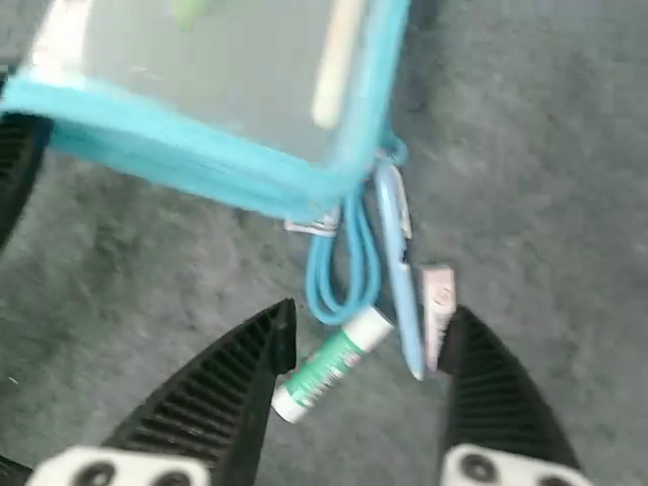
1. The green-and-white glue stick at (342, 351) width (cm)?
About 1.9 cm across.
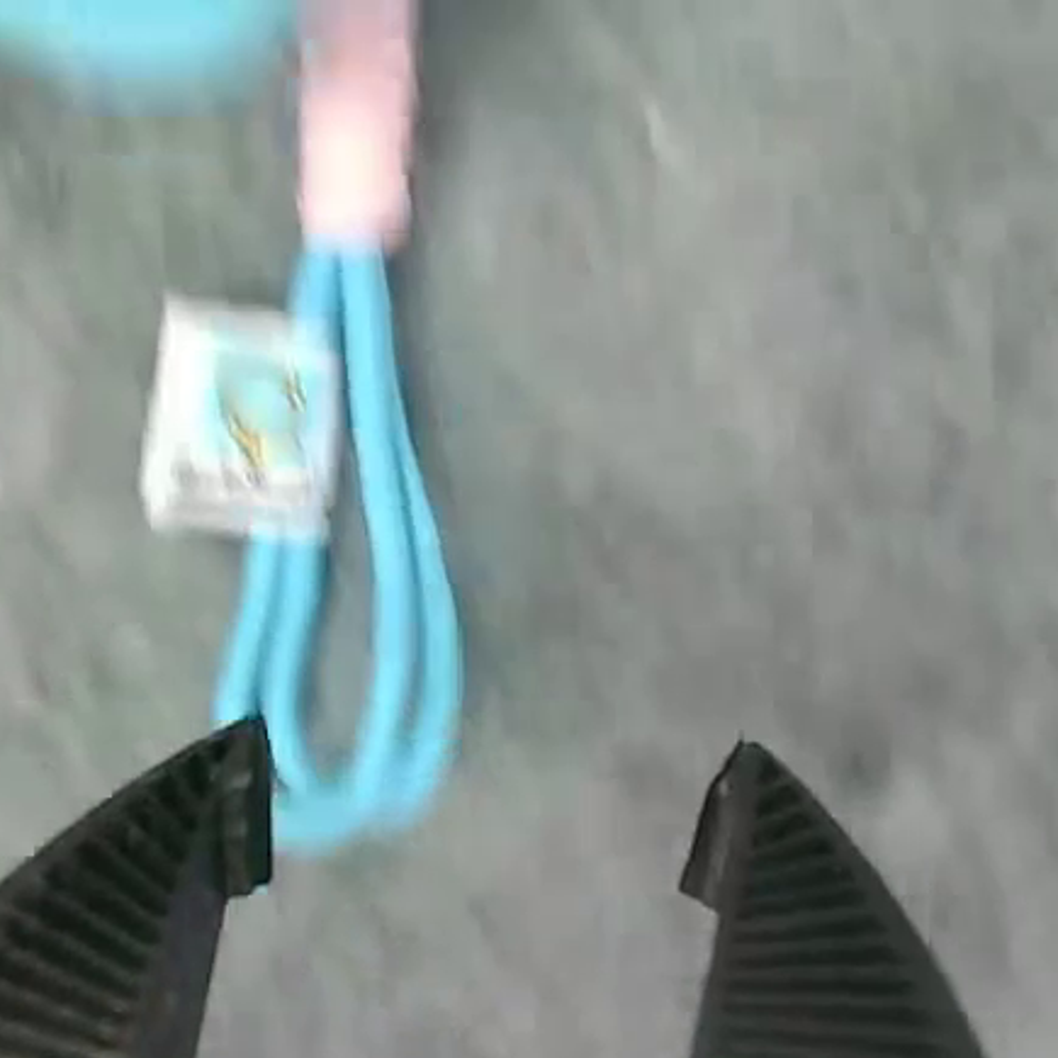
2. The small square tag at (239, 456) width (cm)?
About 2.9 cm across.
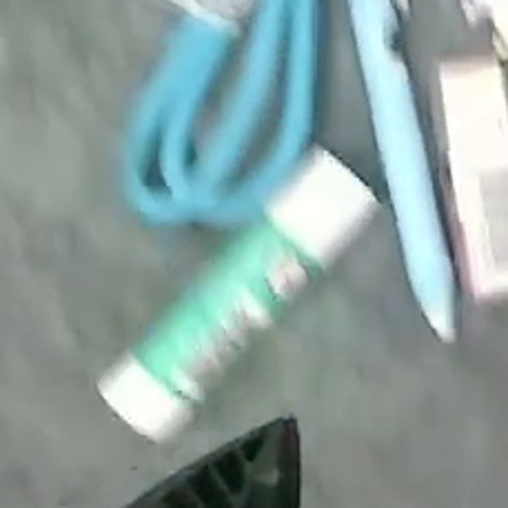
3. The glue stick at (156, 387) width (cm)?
About 1.9 cm across.
